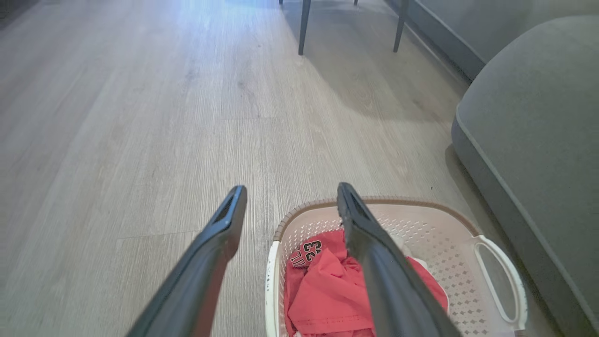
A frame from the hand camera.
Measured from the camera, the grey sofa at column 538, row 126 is 354 mm away.
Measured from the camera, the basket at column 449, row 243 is 353 mm away.
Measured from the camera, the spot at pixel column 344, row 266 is 357 mm away.
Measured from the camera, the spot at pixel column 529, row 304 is 403 mm away.
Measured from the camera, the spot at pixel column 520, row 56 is 386 mm away.
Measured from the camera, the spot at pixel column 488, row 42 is 687 mm away.
